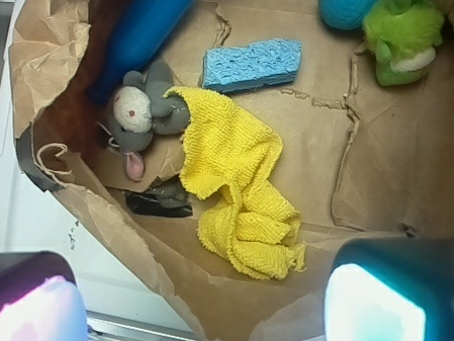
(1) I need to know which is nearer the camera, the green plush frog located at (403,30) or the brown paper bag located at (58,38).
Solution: the brown paper bag
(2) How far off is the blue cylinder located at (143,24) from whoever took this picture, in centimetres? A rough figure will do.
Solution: about 23 centimetres
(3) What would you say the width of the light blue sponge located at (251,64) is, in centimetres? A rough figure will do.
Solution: about 3 centimetres
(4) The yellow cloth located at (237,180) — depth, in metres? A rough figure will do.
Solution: about 0.22 metres
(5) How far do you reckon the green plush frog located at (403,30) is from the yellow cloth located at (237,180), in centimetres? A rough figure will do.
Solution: about 13 centimetres
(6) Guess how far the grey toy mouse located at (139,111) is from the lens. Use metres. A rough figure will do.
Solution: about 0.21 metres
